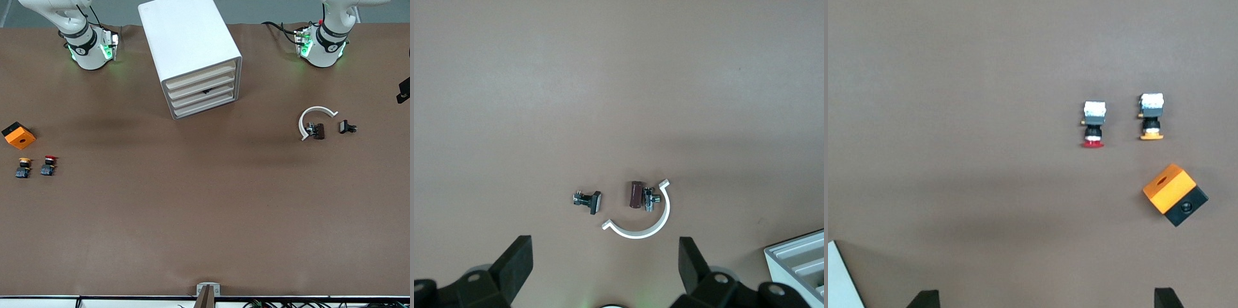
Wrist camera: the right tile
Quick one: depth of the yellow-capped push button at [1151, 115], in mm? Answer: 591 millimeters
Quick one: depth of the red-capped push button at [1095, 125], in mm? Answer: 608 millimeters
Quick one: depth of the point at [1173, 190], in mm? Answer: 554 millimeters
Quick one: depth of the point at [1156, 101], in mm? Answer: 585 millimeters
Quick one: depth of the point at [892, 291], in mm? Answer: 724 millimeters
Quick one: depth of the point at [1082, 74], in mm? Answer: 624 millimeters
